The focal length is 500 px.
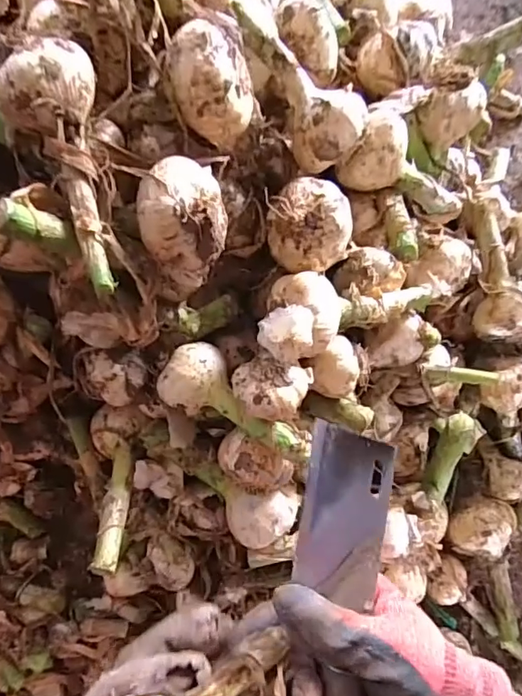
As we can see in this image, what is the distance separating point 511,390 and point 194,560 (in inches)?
11.73

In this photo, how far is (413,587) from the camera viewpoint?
1.290 feet

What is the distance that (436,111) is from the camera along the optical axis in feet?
1.329

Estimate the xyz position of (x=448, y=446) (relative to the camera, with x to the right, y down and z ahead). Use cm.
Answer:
(14.2, 7.6, 37.0)

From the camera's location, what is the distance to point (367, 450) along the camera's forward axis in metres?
0.273

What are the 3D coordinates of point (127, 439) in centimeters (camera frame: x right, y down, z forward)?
(-10.1, 7.2, 37.5)

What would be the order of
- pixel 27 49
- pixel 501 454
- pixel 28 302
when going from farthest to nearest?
pixel 501 454, pixel 28 302, pixel 27 49

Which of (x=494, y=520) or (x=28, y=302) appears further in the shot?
(x=494, y=520)

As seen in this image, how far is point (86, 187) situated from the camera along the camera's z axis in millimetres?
276

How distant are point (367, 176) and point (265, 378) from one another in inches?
6.86

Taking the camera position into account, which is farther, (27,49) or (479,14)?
(479,14)

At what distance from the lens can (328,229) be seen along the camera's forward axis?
326 millimetres

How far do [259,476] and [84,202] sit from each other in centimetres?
19.2

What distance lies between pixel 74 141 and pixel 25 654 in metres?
0.388

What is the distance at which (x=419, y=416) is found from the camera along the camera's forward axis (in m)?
0.423

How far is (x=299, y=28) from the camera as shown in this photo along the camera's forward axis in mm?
368

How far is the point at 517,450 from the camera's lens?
45.9 cm

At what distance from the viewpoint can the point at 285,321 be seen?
0.310 metres

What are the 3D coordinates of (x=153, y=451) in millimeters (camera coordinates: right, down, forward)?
(-79, 78, 363)

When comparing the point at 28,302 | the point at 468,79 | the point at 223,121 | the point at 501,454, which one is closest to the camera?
the point at 223,121

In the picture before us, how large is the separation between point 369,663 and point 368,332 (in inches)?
9.06

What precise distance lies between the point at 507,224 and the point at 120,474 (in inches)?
16.49

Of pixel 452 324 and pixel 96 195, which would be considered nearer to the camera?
pixel 96 195
